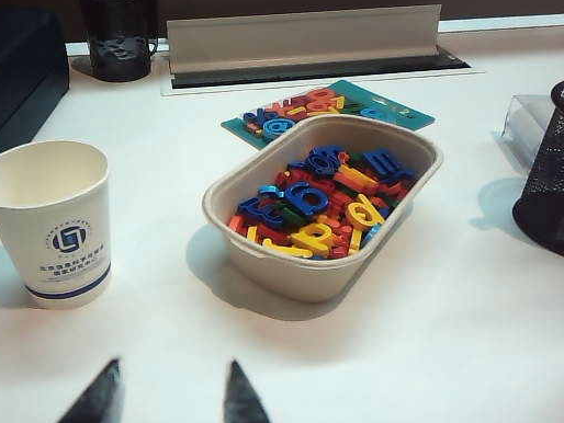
Question: Along the approach direction, how far is the container at pixel (299, 278) past the fingertips?
a. 334 millimetres
b. 157 millimetres
Answer: b

Question: How far forward must the end effector still travel before its fingertips draw even with the white paper cup?
a. 412 millimetres
b. 106 millimetres
c. 209 millimetres
Answer: c

Question: How far to the side of the end effector does the container at pixel (299, 278) lie?
a. right: 51 millimetres
b. left: 51 millimetres
Answer: a

Question: How far do the fingertips need to slide left or right to match up with the white paper cup?
a. left: 108 millimetres
b. right: 108 millimetres
Answer: a

